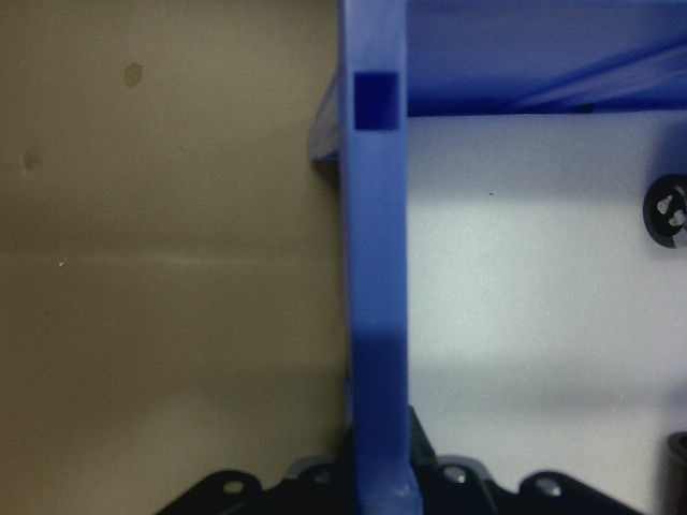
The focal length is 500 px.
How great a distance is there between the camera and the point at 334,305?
0.770 feet

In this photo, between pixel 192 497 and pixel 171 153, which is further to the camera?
pixel 171 153

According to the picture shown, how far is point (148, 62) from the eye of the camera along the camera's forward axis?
0.213 metres

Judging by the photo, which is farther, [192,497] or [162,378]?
[162,378]

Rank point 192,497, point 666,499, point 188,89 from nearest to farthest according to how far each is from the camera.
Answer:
point 192,497
point 188,89
point 666,499

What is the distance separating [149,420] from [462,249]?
0.167 m

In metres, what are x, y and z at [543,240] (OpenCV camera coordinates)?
(0.089, -0.007, 0.225)

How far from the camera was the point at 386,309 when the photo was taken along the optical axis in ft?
0.325

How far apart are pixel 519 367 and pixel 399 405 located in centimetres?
14.6

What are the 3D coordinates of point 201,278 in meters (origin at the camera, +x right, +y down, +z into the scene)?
(-0.067, 0.010, 0.228)

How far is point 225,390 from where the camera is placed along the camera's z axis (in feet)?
0.777

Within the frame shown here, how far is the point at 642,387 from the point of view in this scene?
0.779 feet

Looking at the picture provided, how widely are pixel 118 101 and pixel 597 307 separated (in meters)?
0.234

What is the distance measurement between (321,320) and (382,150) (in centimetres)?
15.3

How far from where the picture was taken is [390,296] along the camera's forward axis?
98mm

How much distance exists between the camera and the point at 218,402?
23.7 cm

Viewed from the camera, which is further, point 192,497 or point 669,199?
point 669,199

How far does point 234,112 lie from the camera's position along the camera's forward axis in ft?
0.720

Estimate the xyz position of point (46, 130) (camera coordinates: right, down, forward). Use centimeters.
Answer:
(-12.9, -5.4, 21.3)

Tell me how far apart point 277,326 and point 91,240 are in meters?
0.091

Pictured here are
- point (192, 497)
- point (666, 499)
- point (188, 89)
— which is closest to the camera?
point (192, 497)

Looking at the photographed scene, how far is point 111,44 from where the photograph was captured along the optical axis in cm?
21.1

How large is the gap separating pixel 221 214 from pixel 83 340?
0.086 metres
